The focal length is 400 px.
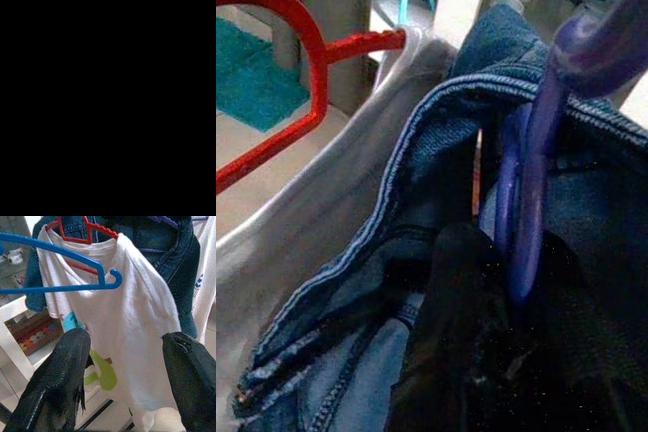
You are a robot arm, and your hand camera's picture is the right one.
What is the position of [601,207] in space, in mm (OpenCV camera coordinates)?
(42, -2, 96)

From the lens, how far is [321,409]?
16.0 centimetres

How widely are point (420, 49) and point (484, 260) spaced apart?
12.1 centimetres

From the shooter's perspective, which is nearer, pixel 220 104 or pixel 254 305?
pixel 254 305

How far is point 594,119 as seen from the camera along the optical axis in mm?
64

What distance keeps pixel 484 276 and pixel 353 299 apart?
92mm

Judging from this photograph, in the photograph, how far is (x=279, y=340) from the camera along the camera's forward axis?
152 millimetres

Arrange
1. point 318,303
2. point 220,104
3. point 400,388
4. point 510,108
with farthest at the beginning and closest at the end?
point 220,104
point 318,303
point 510,108
point 400,388

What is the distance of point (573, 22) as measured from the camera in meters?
0.06

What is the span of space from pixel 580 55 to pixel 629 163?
28 mm

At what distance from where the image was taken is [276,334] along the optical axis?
0.497ft

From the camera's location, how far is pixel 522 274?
2.73 inches

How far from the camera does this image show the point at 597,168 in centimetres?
9.2

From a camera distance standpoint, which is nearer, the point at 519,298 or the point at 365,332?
the point at 519,298

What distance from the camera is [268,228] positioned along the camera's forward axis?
16.0cm

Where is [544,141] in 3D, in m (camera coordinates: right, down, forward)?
(0.019, -0.013, 0.067)

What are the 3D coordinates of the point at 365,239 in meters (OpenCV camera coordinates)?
(-0.022, 0.008, 0.133)

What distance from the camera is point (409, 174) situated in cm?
11.4

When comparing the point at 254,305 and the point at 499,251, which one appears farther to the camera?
the point at 254,305

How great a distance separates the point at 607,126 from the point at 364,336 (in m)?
0.12

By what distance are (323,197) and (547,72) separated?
12.3 cm

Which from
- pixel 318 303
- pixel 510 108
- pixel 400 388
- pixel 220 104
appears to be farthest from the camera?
pixel 220 104
